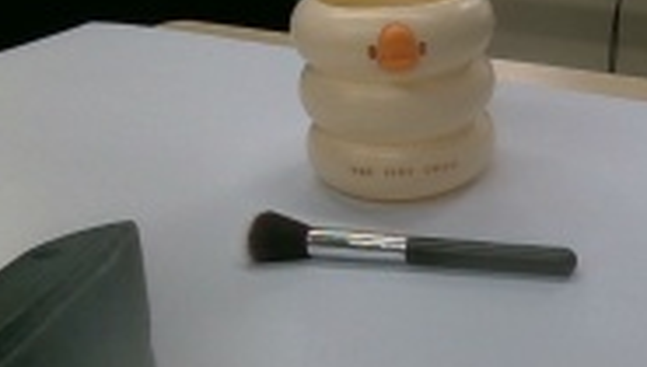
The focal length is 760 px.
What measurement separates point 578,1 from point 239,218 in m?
1.364

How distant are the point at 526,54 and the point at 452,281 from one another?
1461 millimetres

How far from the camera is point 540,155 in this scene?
42.3cm

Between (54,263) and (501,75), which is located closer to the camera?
(54,263)

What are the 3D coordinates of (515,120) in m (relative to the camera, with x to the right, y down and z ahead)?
(0.122, -0.040, 0.471)

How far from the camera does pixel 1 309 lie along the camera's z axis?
0.075m

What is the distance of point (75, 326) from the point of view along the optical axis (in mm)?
79

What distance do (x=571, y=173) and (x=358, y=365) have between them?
0.599ft

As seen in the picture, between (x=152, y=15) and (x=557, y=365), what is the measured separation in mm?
1486

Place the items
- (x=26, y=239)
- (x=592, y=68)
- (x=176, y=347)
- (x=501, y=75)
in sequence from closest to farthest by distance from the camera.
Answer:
(x=176, y=347), (x=26, y=239), (x=501, y=75), (x=592, y=68)

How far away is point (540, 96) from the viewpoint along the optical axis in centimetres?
50.3

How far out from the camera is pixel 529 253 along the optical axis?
1.041ft

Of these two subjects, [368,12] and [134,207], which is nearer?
[368,12]

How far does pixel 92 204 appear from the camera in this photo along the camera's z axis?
43.2 centimetres

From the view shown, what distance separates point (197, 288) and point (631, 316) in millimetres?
185

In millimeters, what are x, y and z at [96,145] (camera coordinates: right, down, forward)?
(-139, -24, 507)

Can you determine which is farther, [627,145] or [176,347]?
[627,145]

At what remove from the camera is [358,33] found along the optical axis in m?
0.353

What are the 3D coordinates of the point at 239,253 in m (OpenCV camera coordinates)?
(-0.038, 0.033, 0.367)

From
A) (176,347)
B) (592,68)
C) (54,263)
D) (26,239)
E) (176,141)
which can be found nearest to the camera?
(54,263)

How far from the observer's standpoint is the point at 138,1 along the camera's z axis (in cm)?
159.2

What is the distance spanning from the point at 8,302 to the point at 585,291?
269mm

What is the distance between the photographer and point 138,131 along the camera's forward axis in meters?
0.520
